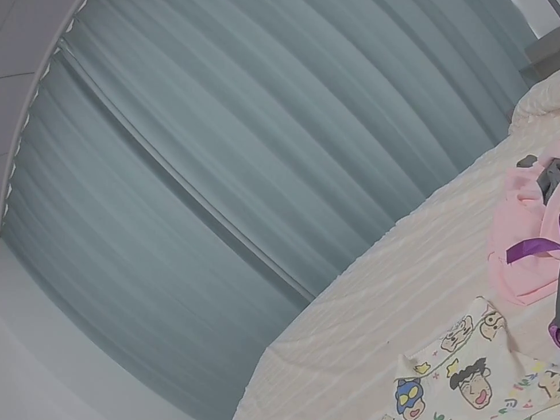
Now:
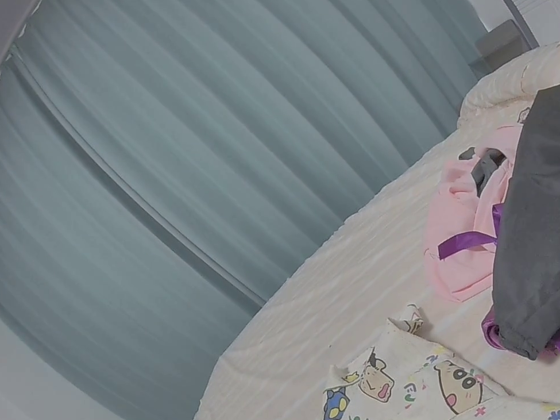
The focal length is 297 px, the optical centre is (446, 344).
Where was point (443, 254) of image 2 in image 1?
[510, 258]
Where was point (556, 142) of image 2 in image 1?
out of view
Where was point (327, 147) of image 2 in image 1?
[379, 149]
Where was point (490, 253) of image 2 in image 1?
[555, 260]
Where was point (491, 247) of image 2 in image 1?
[557, 254]
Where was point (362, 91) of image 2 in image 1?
[414, 95]
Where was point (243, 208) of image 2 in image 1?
[296, 207]
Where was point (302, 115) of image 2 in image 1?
[355, 117]
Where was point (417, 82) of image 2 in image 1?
[468, 87]
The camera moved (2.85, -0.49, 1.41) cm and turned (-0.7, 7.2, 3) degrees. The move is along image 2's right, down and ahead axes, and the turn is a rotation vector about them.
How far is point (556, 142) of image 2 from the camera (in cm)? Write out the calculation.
Match in image 1: out of view, so can't triangulate
Depth ≈ 23.4 cm
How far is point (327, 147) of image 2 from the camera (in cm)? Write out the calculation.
Match in image 1: (379, 149)
Lens distortion: too large to triangulate
Depth ≈ 112.2 cm
